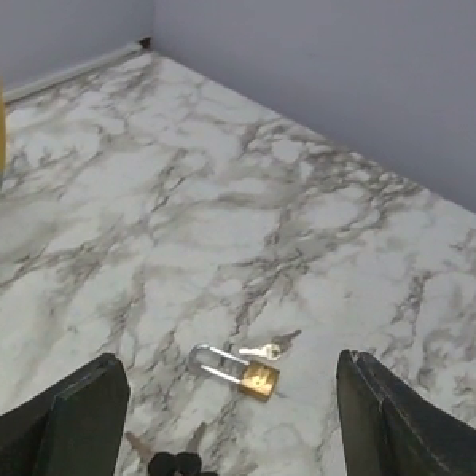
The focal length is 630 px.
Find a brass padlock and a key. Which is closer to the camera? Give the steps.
Brass padlock: at (257, 379), depth ≈ 50.1 cm
Key: at (161, 464), depth ≈ 43.0 cm
Comparison: 43.0 < 50.1
Answer: key
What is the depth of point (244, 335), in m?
0.545
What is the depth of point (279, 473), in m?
0.456
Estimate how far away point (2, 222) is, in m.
0.580
